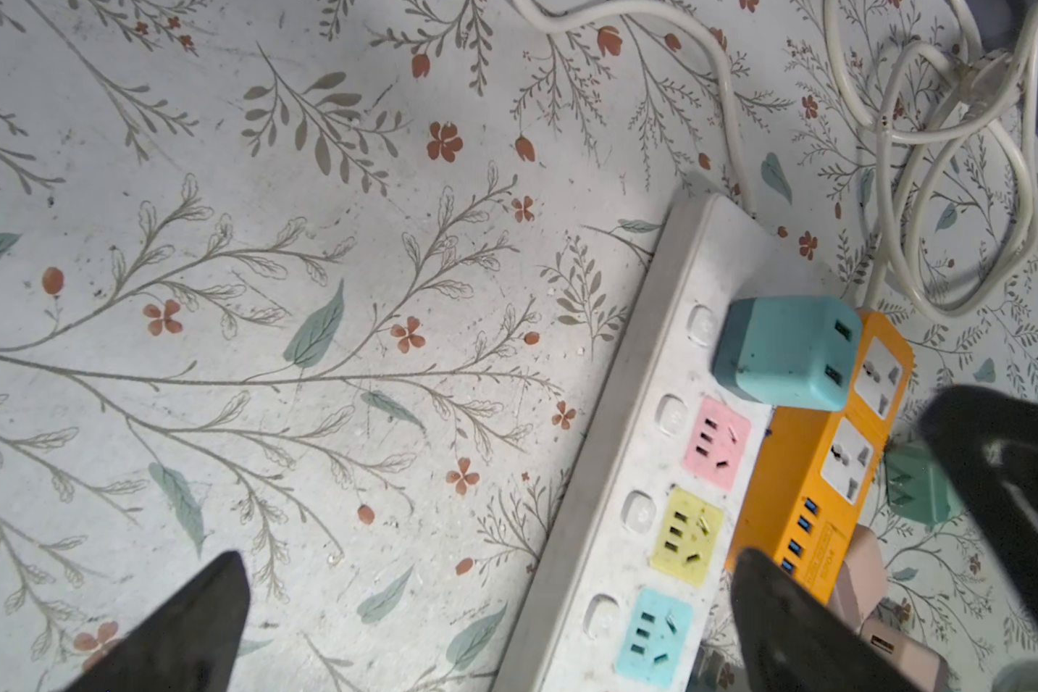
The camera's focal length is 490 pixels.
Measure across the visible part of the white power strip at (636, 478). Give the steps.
Real size: about 8.2 cm
Opposite edges: (578, 457), (737, 515)
Size in the image = sqrt((737 - 578)^2 + (515 - 457)^2) = 169 px
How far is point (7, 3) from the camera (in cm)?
15.7
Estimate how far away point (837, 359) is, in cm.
19.1
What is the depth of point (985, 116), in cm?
30.9
